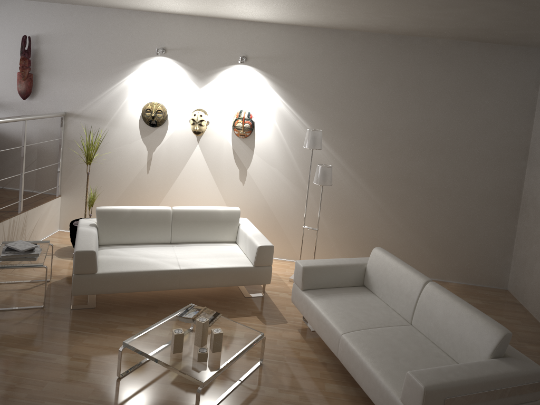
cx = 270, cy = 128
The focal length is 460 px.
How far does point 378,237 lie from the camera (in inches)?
216

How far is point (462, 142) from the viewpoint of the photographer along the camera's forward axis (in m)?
5.30

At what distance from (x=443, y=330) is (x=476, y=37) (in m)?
3.03

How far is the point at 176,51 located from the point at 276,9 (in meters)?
1.63

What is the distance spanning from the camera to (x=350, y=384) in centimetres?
334

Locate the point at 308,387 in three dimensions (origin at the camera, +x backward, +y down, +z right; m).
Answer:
(-3.26, 1.83, 0.27)

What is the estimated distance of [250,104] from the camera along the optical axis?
547 cm

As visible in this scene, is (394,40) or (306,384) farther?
(394,40)

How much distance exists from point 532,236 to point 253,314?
311 centimetres

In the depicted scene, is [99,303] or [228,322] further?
[99,303]

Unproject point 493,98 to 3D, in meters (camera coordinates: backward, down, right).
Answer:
(-5.22, -0.34, 2.53)

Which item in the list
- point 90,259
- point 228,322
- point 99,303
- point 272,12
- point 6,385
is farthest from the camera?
point 272,12

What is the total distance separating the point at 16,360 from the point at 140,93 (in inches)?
123

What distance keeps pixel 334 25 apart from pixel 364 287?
269 cm

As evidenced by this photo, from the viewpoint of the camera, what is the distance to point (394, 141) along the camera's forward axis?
536cm

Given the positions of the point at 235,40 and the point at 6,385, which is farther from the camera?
the point at 235,40

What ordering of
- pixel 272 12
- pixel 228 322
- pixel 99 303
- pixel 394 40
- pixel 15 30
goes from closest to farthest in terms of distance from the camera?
1. pixel 228 322
2. pixel 99 303
3. pixel 272 12
4. pixel 394 40
5. pixel 15 30

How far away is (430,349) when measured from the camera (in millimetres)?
3174

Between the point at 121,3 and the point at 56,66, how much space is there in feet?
4.29

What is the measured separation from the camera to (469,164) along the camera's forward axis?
17.4 feet

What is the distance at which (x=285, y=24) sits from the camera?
17.6 feet

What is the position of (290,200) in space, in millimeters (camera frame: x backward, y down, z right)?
(-5530, 863, 249)

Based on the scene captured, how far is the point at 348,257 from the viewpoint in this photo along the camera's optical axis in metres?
5.53
